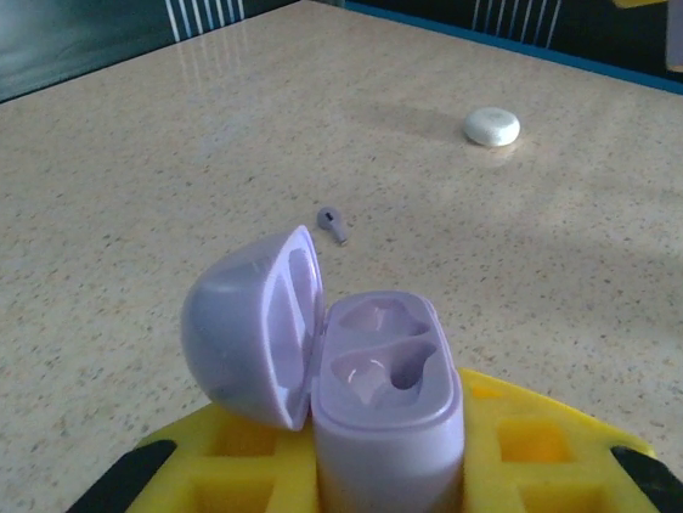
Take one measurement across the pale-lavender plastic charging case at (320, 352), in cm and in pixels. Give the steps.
True size ~ 4.4 cm
Opposite edges: (224, 259), (459, 486)
Size in pixels = sqrt((459 - 224)**2 + (486 - 259)**2) = 327 px
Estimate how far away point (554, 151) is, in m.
0.42
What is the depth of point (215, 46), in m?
0.58
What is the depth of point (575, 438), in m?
0.06
